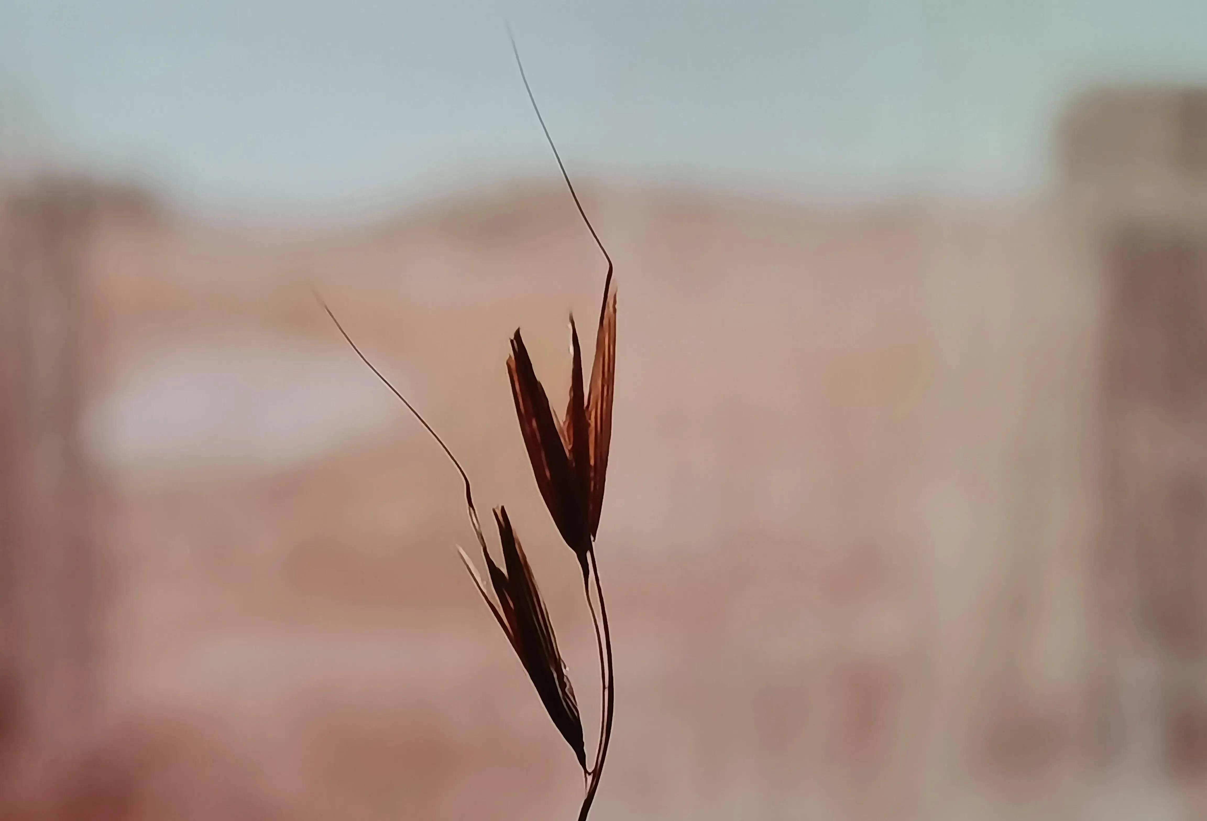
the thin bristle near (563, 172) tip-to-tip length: 2.6 cm
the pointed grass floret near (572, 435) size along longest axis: 2.0 cm
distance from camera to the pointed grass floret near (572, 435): 12.7 cm
